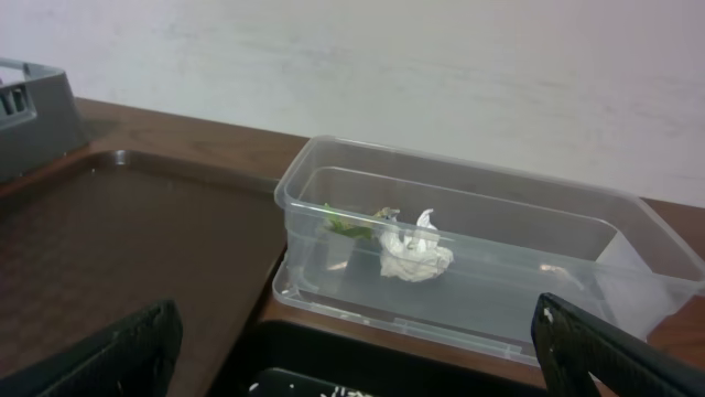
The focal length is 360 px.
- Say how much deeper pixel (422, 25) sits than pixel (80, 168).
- 6.9 cm.
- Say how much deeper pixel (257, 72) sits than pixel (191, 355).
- 33.3 cm.
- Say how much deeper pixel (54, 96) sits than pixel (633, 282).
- 22.3 cm.
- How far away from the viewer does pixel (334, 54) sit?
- 55.5 cm.
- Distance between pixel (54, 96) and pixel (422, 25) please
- 50.9 cm.
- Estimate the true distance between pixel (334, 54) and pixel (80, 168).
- 38.1 cm.
